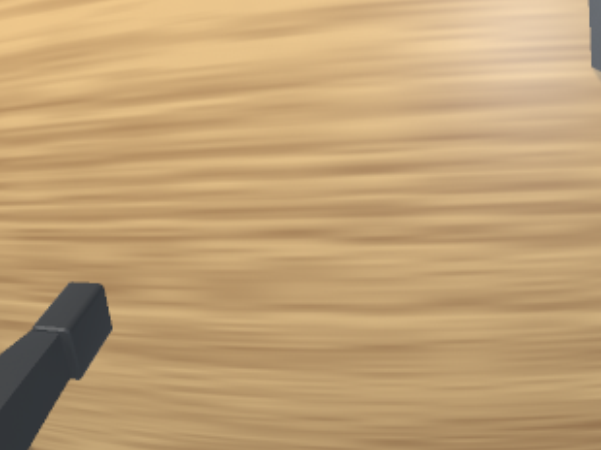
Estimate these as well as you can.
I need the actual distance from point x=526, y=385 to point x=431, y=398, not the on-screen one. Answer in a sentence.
It's about 3.4 centimetres.
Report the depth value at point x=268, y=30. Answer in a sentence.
The depth is 19.5 centimetres.
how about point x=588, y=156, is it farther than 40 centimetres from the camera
no
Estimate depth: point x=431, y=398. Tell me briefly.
Close to 22.4 centimetres.
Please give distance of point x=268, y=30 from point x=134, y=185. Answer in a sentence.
That's roughly 7.4 centimetres.
